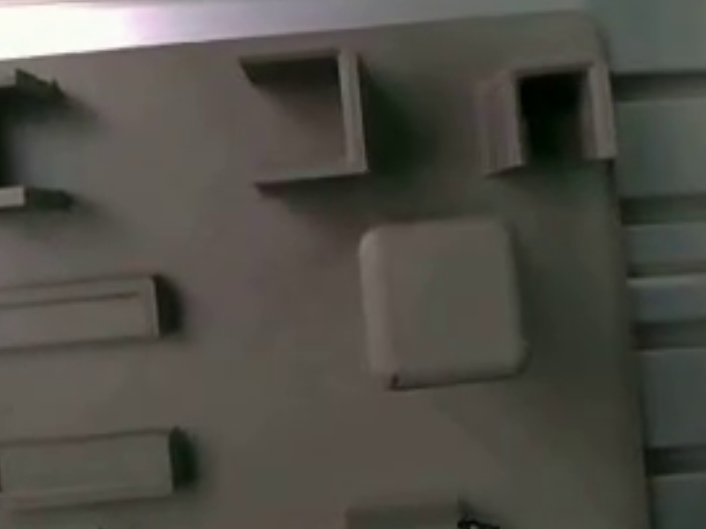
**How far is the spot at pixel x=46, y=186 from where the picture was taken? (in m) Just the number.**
0.322

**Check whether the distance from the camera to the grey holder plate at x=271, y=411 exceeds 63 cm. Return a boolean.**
false

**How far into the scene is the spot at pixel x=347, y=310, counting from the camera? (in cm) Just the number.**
32.4

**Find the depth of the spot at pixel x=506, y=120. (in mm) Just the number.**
284

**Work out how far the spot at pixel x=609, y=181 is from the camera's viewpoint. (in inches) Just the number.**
12.8

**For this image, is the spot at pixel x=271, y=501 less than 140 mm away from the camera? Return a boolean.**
false

